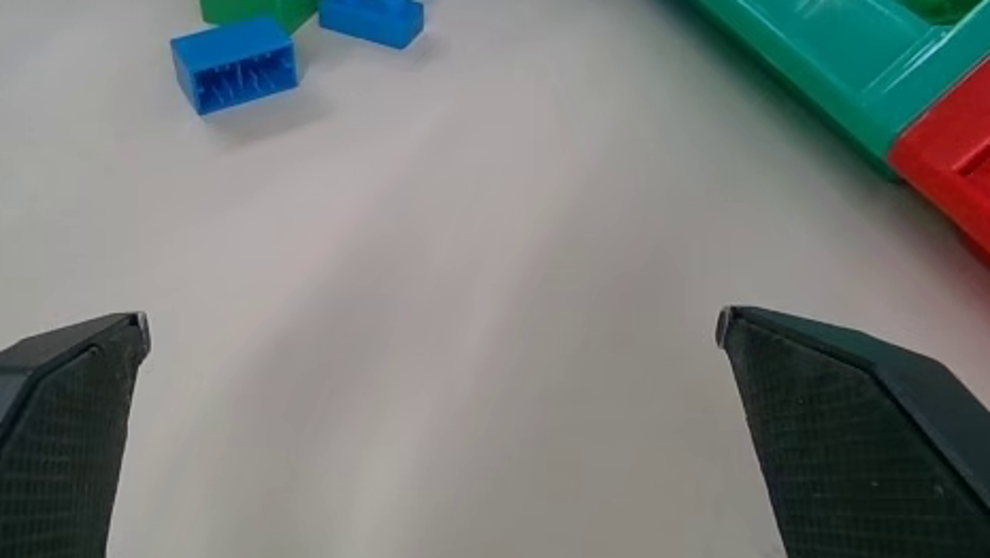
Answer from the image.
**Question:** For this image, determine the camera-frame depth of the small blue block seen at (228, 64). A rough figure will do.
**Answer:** 230 millimeters.

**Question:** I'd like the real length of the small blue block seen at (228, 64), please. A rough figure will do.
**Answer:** 33 millimeters.

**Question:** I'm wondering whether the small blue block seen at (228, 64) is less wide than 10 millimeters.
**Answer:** No.

